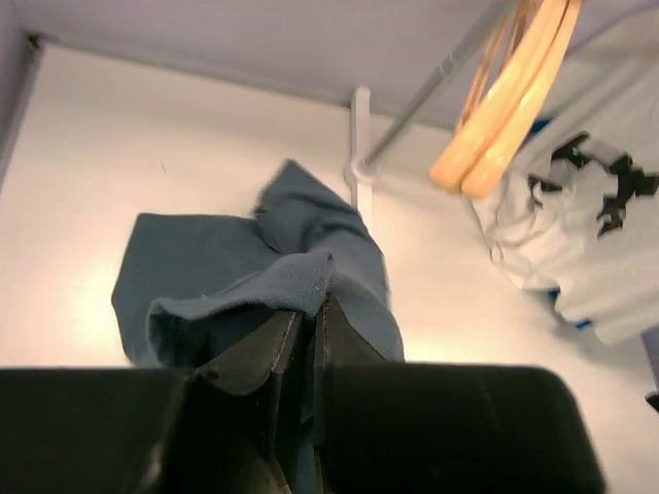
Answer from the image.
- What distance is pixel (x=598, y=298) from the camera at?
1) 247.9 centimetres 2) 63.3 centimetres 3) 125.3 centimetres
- 2
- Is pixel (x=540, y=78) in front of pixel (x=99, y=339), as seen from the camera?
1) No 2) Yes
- 2
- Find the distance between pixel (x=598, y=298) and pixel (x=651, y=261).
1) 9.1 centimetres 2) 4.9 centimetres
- 1
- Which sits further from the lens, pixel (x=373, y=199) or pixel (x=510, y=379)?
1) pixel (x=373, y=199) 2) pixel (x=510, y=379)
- 1
